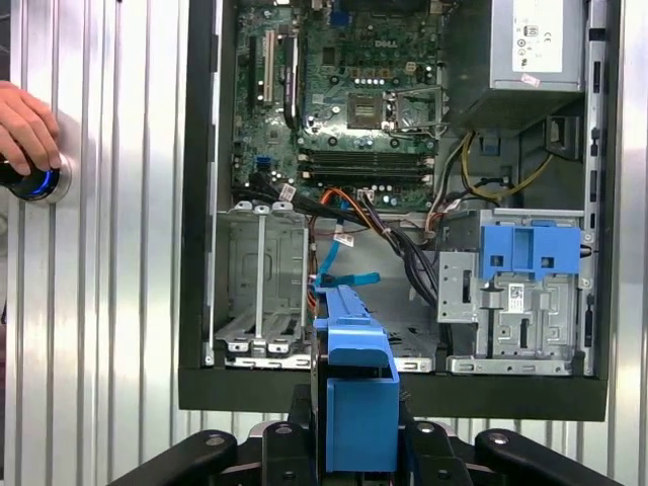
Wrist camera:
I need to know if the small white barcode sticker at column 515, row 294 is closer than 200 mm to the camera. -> No
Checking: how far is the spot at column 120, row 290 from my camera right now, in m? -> 0.508
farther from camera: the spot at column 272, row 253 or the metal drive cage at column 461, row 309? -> spot at column 272, row 253
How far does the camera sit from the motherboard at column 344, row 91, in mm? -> 486
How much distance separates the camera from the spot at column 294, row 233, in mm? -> 501
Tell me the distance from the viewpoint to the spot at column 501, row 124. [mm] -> 436
